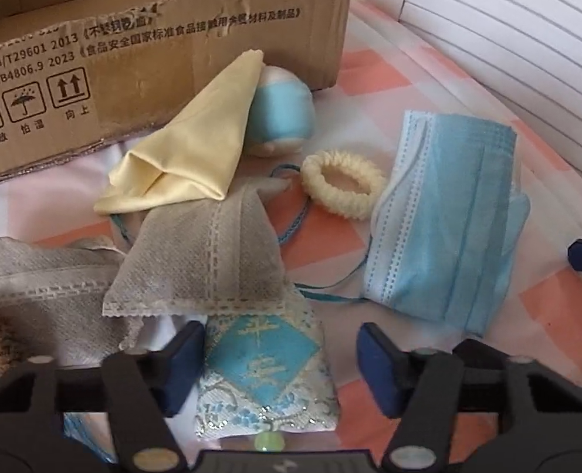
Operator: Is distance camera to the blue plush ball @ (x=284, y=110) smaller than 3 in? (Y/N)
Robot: N
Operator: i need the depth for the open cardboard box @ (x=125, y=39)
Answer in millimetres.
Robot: approx. 179 mm
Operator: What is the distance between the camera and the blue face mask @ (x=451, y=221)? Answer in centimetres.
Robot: approx. 15.5 cm
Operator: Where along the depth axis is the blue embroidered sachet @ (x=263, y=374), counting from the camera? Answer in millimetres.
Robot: approx. 134 mm
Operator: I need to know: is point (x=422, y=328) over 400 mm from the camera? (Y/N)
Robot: N
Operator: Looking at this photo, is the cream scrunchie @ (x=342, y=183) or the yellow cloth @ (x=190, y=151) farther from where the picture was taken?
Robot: the cream scrunchie
